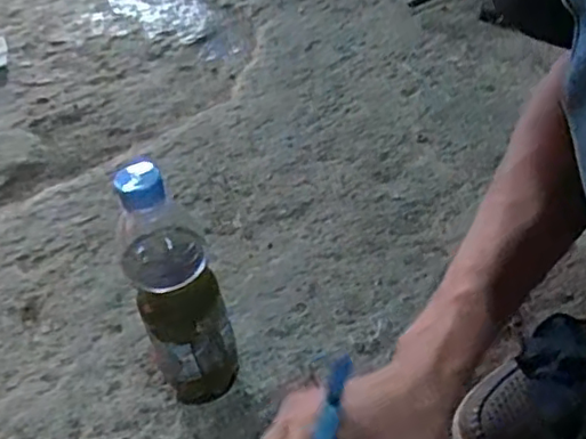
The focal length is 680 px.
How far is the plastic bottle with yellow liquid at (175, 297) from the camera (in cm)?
55.8
